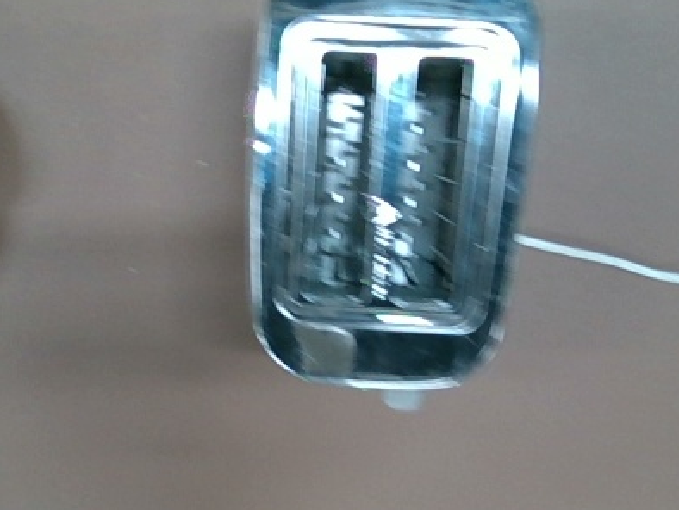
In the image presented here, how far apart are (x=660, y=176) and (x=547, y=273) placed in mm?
117

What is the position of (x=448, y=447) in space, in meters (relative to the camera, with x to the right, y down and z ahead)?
(0.099, 0.175, 0.599)

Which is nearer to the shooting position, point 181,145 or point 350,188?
point 350,188

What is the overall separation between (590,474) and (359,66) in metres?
0.431

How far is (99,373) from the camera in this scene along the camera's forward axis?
584 mm

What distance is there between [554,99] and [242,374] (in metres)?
0.347

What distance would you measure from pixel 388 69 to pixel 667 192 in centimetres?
31.2

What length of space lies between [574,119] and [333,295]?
0.921ft

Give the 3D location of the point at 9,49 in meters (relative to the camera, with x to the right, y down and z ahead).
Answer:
(-0.269, -0.167, 0.541)

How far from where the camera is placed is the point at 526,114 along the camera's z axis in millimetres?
377

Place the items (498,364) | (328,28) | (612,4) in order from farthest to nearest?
(498,364), (612,4), (328,28)

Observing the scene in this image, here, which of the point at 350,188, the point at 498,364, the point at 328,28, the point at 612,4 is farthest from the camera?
the point at 498,364

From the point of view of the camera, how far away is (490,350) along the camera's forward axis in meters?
0.400

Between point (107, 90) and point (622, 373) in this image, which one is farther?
point (622, 373)

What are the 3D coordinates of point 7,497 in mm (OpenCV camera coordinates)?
(-318, 232, 602)

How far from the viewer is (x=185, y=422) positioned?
592 mm

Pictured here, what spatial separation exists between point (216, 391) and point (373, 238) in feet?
0.900

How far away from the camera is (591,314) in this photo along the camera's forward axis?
58.0 cm

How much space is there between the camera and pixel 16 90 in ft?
1.794

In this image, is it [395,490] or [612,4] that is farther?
[395,490]

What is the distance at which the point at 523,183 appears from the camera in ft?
1.262

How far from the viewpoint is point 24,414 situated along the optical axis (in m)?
0.590

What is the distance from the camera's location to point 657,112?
554 millimetres
